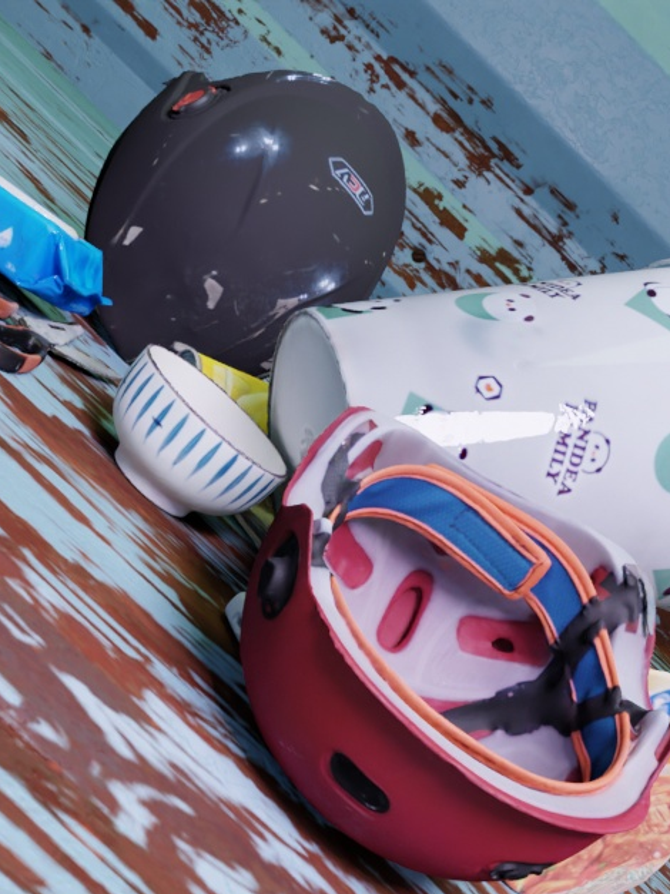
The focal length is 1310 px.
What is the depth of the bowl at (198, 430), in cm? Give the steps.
Endpoints: (130, 366), (263, 499)
Physical size ≈ 11.5 cm
Apparent size = √((263 - 130)² + (499 - 366)²) = 188 px
Depth = focal length × physical size / apparent size = 1310 × 11.5 / 188 = 80.1 cm
